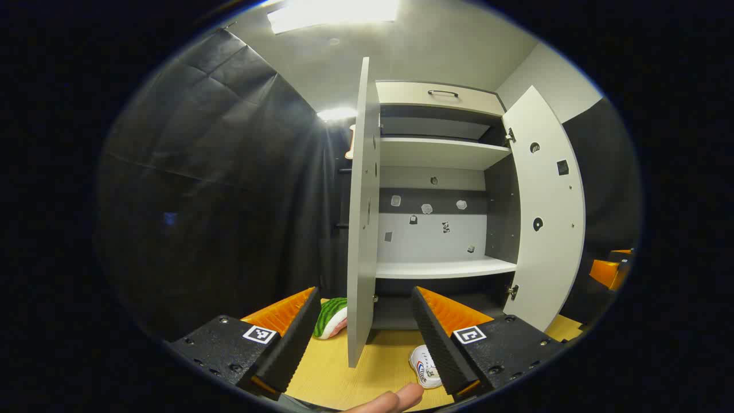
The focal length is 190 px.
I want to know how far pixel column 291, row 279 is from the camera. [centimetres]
Close to 84.1 centimetres.

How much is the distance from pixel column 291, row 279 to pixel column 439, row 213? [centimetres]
My estimate is 83.1 centimetres.

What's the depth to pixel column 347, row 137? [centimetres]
Looks like 116.3 centimetres.

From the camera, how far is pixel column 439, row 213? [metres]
Roughly 0.781 metres from the viewpoint.

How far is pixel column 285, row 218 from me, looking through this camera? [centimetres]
The depth is 82.8 centimetres.

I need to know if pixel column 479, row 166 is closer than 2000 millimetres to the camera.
yep

